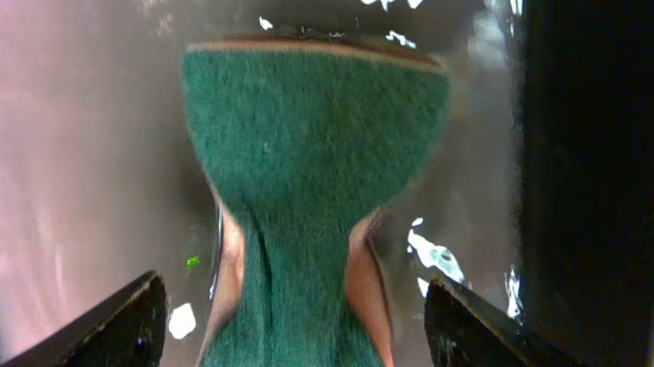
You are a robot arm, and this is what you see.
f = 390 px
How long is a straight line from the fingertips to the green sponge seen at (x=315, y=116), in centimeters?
4.5 cm

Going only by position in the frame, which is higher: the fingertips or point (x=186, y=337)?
the fingertips

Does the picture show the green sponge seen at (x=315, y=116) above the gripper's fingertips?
yes

